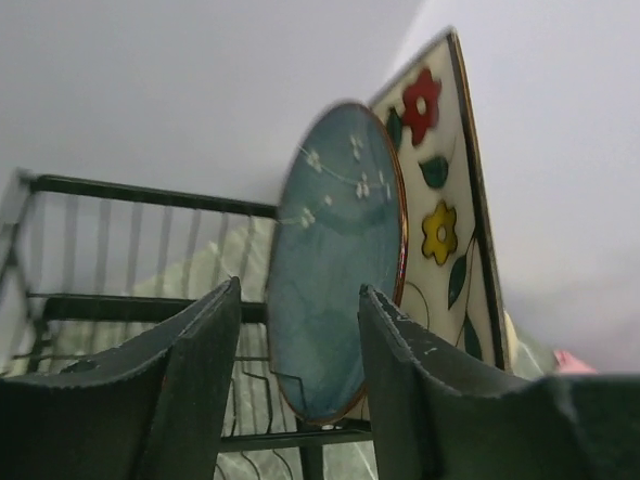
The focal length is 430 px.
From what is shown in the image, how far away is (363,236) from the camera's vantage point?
23.9cm

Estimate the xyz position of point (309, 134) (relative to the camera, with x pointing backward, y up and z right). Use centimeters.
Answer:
(-31.5, 7.8, -0.8)

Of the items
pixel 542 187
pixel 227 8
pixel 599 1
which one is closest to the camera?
pixel 227 8

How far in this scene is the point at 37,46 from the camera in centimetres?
28.0

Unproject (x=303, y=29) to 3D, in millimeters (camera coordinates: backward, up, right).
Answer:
(-493, 245, -20)

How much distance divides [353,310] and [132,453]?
0.603 ft

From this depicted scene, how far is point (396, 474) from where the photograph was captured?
0.269 feet

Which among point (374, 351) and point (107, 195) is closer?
point (374, 351)

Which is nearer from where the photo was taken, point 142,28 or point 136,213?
point 142,28

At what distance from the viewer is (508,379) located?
0.227 ft

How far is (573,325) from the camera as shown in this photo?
2.424 ft

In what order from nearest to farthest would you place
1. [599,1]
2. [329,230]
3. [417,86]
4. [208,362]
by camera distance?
[208,362], [417,86], [329,230], [599,1]

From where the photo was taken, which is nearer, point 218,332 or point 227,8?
point 218,332

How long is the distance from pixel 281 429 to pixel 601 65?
0.626 metres

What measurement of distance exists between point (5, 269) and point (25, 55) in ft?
0.467

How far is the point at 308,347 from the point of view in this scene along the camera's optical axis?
28.7cm

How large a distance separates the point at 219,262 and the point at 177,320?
0.540m

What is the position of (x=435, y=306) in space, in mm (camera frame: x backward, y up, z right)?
(-228, -36, 62)

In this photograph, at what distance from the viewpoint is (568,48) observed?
576 millimetres

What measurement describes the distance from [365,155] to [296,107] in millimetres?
390

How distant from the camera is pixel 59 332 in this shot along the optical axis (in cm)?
48.7

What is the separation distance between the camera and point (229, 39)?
414mm

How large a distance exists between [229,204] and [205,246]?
289 mm
